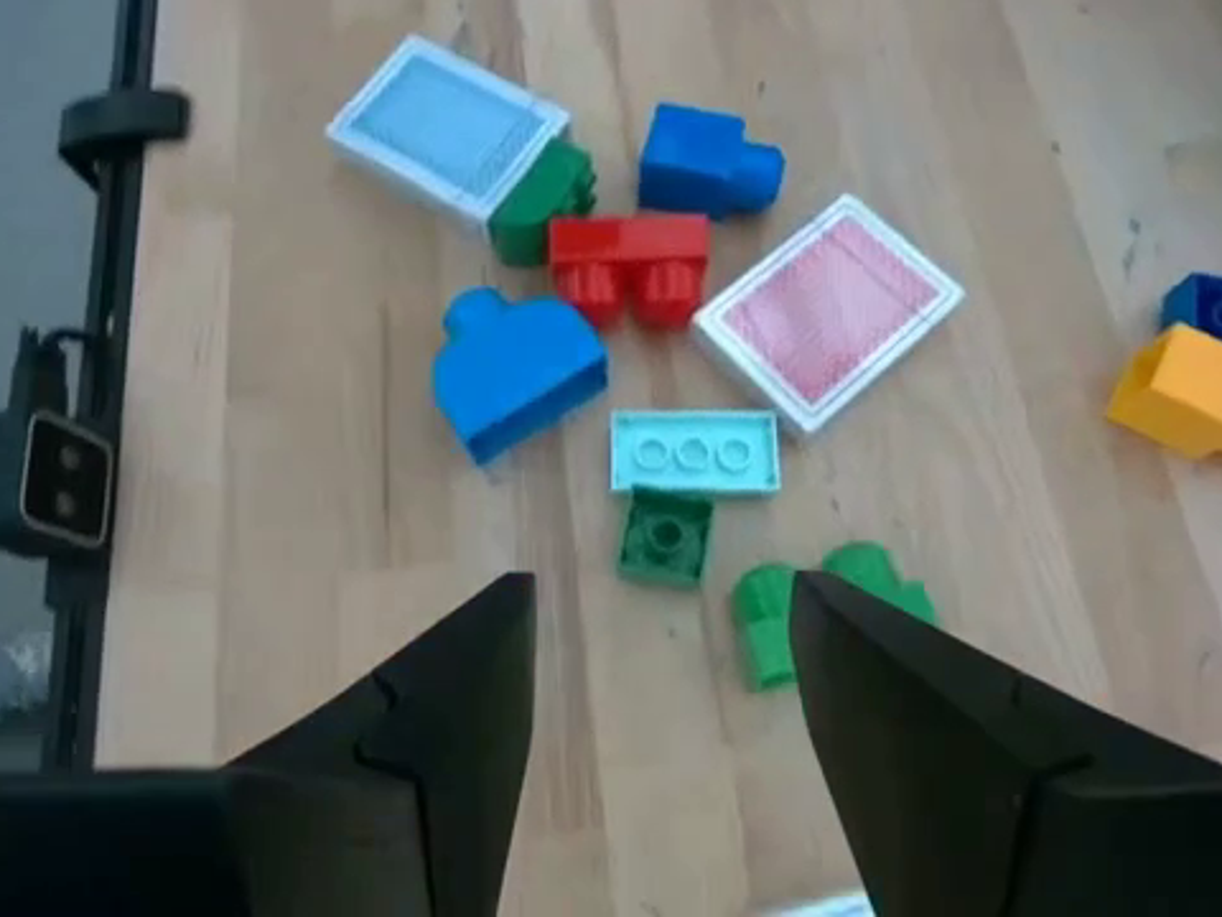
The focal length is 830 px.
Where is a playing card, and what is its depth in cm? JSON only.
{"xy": [836, 304], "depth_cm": 32.7}
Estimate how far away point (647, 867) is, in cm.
28.0
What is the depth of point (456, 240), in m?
0.362
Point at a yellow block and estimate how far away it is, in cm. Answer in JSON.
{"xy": [1197, 398], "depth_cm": 29.5}
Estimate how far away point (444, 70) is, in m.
0.372
